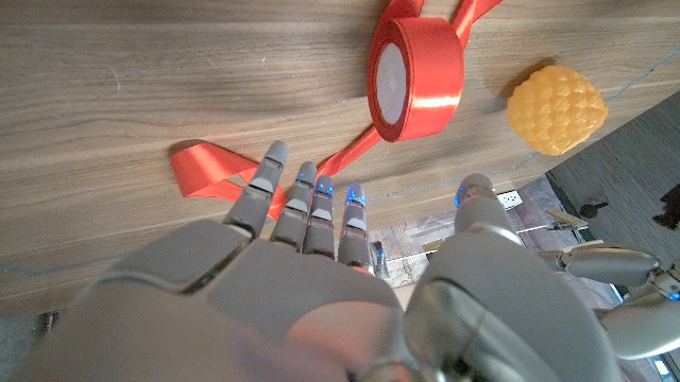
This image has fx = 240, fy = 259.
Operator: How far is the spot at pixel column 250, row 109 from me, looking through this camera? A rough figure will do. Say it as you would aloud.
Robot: Twenty-four centimetres
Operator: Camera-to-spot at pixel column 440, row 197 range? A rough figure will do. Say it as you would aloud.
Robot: Sixty-eight centimetres
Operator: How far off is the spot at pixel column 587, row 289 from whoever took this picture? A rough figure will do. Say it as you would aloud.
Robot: Seventy-eight centimetres
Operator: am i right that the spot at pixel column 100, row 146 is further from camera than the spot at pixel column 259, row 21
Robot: Yes
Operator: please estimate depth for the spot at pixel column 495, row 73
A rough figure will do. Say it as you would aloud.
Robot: Twenty-nine centimetres
